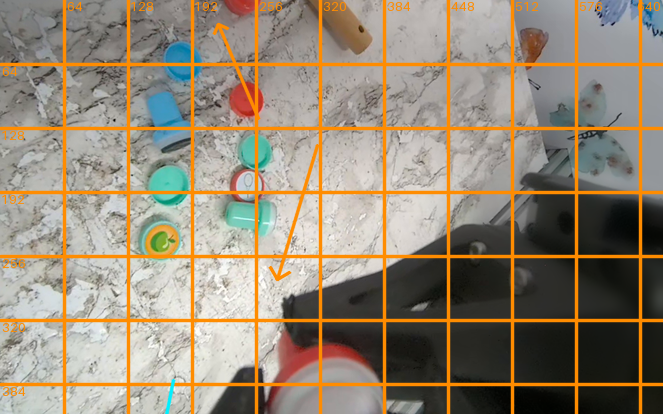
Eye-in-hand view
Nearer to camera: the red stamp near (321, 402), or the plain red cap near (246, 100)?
the red stamp
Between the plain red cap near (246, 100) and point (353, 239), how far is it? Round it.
16 cm
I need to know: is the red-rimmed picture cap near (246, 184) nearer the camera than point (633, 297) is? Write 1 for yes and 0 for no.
0
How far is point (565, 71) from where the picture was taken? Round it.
63 cm
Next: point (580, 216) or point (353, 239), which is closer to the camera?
point (580, 216)
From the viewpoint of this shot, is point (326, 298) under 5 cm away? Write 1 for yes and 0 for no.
0
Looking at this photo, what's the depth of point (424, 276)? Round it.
13 cm
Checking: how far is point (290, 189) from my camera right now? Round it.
36 cm
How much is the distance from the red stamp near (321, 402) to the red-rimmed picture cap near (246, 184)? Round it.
25 cm
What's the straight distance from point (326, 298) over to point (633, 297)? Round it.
7 cm
